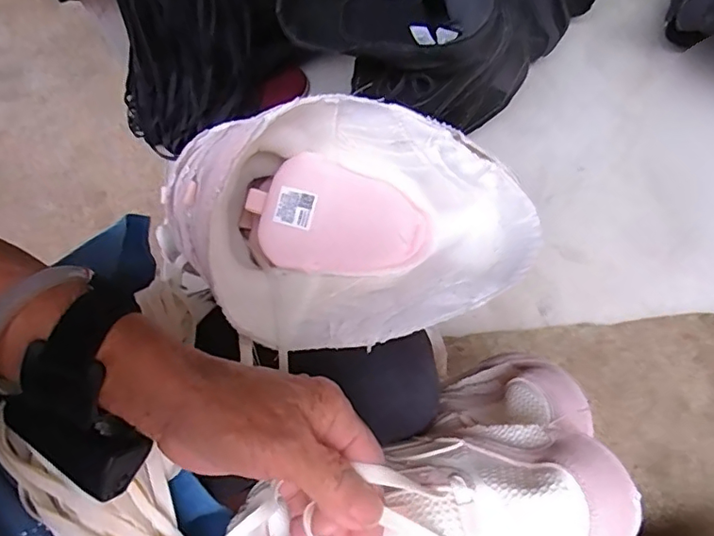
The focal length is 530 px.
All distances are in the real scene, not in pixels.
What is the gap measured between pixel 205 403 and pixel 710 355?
72.0 cm

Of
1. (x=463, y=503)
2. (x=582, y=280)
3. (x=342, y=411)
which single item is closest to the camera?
(x=342, y=411)

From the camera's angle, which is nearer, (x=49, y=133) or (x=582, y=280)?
(x=582, y=280)

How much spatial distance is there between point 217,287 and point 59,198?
2.121ft

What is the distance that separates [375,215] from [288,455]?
18.2cm

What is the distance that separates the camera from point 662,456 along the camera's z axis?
0.677 m

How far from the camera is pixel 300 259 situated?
0.351m

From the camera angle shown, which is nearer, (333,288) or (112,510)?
(112,510)

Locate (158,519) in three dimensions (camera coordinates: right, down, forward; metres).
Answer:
(-0.114, 0.144, 0.306)

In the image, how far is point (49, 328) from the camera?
23.1 cm

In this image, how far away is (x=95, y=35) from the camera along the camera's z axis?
0.871 m

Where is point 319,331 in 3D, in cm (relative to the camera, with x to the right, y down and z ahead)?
(-2.4, 4.1, 34.0)

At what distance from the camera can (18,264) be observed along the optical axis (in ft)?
0.800

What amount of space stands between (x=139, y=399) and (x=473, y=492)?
17.6 centimetres

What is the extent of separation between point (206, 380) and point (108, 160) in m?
0.720

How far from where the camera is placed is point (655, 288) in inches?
28.40

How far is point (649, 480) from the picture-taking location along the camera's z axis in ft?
2.215

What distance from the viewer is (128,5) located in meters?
0.639

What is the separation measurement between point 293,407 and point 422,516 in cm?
10.7

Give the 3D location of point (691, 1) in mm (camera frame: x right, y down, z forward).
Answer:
(434, -346, 697)

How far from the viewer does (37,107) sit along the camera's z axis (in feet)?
2.858

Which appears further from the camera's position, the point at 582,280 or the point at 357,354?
the point at 582,280

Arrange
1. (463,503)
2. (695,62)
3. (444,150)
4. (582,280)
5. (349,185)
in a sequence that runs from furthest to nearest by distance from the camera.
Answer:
(695,62) > (582,280) > (349,185) > (444,150) > (463,503)
